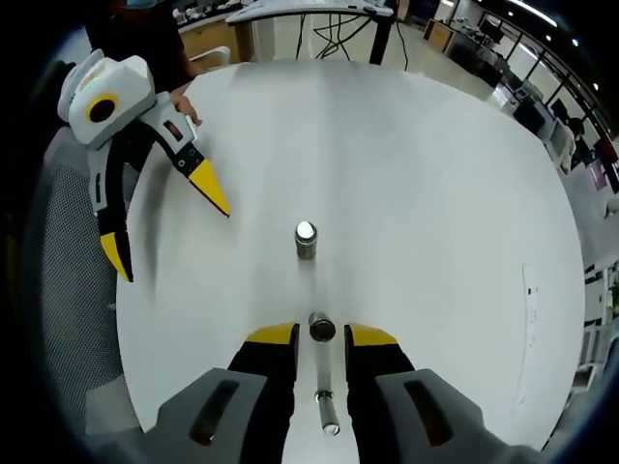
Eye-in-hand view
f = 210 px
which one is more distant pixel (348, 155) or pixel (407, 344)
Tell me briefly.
For pixel (348, 155) versus pixel (407, 344), the deeper object is pixel (348, 155).
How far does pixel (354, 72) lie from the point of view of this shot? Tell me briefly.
Looking through the camera, pixel (354, 72) is about 295 mm away.
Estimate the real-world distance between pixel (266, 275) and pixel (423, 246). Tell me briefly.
Measured point to point, pixel (266, 275) and pixel (423, 246) are 158 mm apart.
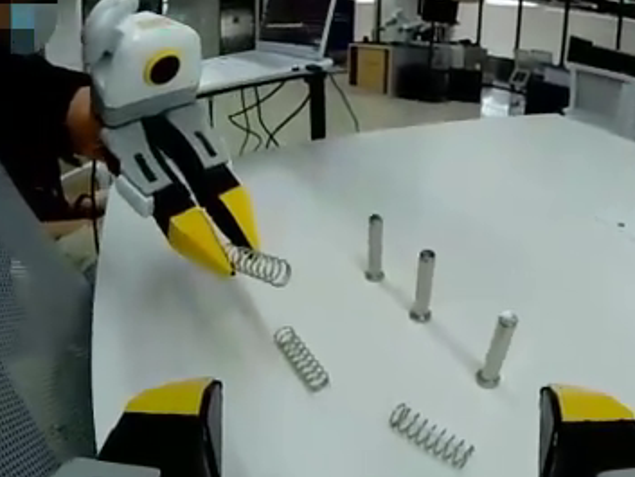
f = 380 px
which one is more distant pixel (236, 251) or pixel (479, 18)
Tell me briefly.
For pixel (236, 251) versus pixel (479, 18), the deeper object is pixel (479, 18).
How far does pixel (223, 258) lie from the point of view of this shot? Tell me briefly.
Looking through the camera, pixel (223, 258) is about 227 mm away.
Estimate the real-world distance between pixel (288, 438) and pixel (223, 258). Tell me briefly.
Measured point to point, pixel (288, 438) and pixel (223, 258) are 113 mm apart.
